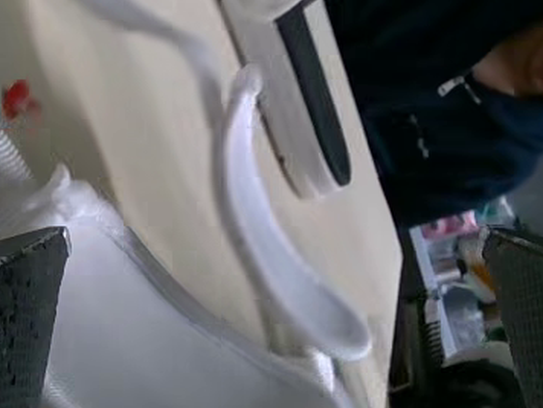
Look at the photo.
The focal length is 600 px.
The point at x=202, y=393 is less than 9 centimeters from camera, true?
No
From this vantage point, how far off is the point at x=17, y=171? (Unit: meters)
It's about 0.106 meters away.
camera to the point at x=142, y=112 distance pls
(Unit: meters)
Roughly 0.215 meters.
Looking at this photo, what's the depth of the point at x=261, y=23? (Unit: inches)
12.9 inches or so.
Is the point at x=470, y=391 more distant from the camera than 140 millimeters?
Yes
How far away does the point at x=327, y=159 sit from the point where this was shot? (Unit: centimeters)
35.9 centimeters, roughly.
